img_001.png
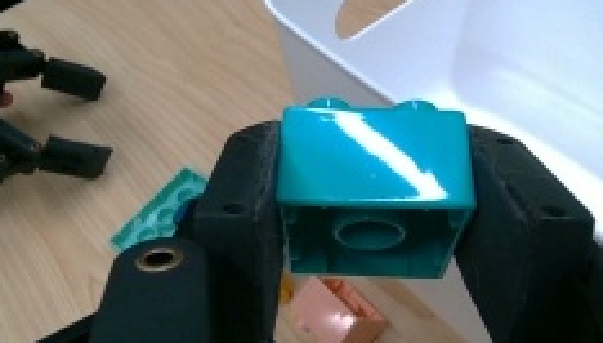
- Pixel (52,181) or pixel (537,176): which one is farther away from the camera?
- Comparing pixel (537,176) and pixel (52,181), the more distant object is pixel (52,181).
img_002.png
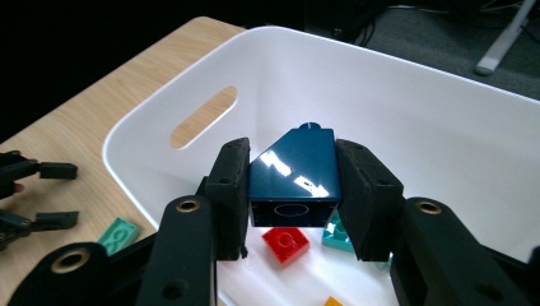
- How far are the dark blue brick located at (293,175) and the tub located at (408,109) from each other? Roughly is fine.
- The distance separating the dark blue brick located at (293,175) and the tub located at (408,109) is roughly 0.15 metres.
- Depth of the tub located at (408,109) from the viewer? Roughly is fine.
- The estimated depth of the tub located at (408,109) from the camera is 0.21 metres.
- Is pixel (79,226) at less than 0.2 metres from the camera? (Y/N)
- N.
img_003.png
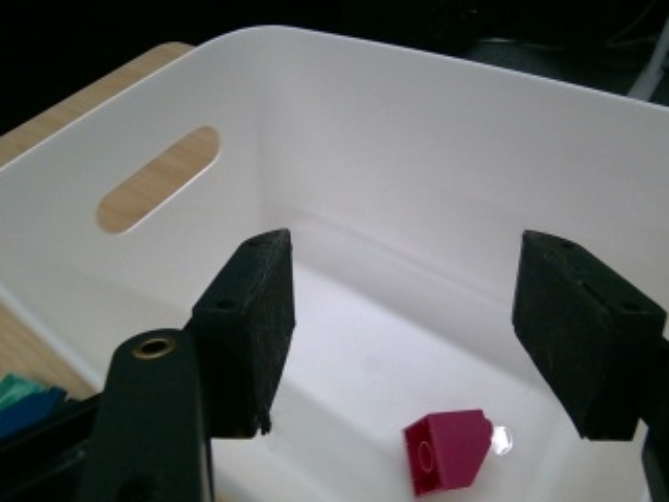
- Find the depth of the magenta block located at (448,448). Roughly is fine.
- The estimated depth of the magenta block located at (448,448) from the camera is 0.21 metres.
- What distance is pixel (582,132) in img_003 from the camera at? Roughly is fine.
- In camera coordinates, pixel (582,132) in img_003 has a depth of 0.18 metres.
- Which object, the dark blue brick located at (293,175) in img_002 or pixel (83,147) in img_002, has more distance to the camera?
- Of the dark blue brick located at (293,175) in img_002 and pixel (83,147) in img_002, the one farther from the camera is pixel (83,147) in img_002.
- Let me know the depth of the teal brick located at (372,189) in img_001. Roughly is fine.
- The estimated depth of the teal brick located at (372,189) in img_001 from the camera is 0.09 metres.
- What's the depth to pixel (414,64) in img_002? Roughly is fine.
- Seen from the camera, pixel (414,64) in img_002 lies at a depth of 0.18 metres.
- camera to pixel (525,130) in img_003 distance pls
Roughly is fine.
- Judging by eye, pixel (525,130) in img_003 is 0.20 metres from the camera.
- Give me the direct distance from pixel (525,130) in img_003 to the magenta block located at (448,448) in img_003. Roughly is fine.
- The magenta block located at (448,448) in img_003 lies at a distance from pixel (525,130) in img_003 of about 0.15 metres.
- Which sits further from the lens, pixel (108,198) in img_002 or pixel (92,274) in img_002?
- From the camera's viewpoint, the farther of pixel (92,274) in img_002 and pixel (108,198) in img_002 is pixel (108,198) in img_002.
